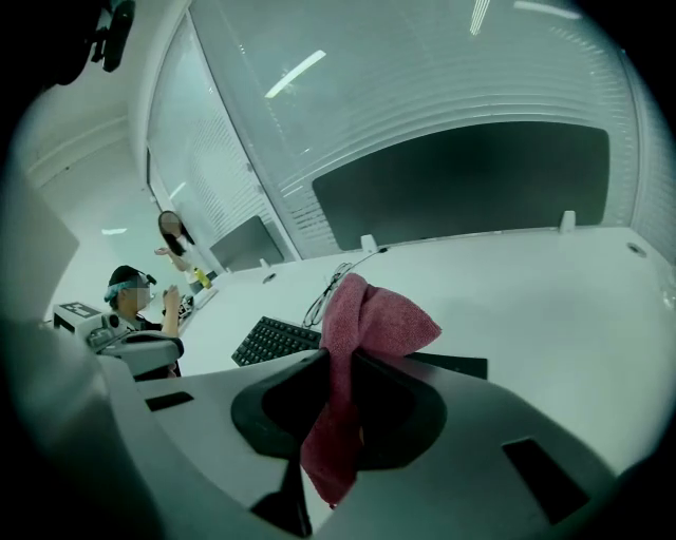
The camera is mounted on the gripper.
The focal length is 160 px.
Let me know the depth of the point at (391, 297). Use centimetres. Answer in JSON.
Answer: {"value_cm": 11.7}
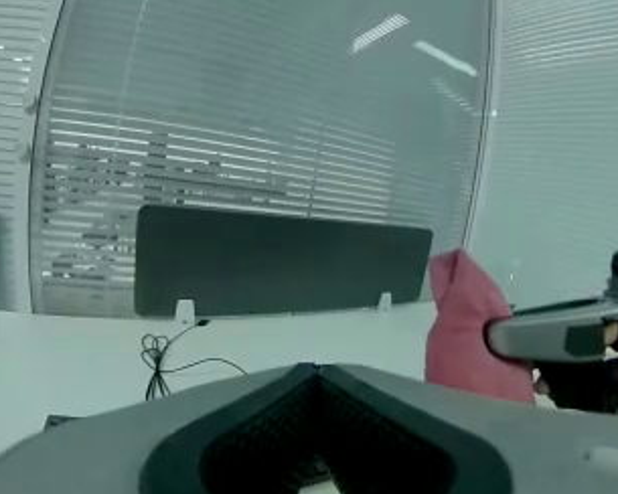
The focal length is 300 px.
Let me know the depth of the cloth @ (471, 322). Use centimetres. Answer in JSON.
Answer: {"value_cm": 20.0}
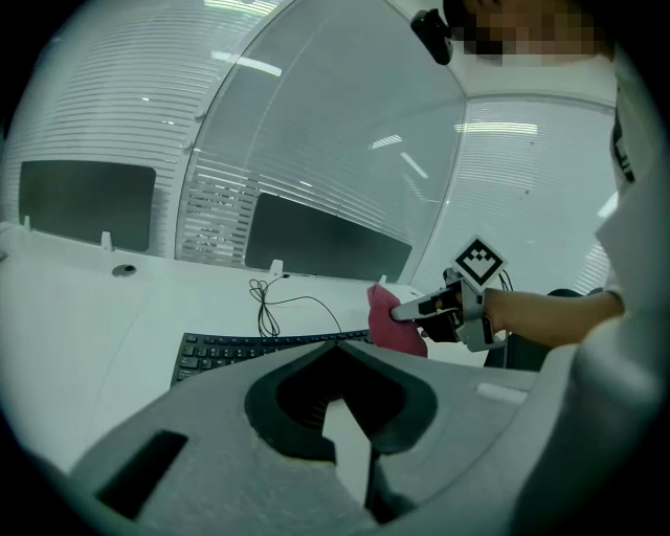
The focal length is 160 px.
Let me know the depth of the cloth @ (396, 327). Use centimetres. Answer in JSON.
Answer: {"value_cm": 25.1}
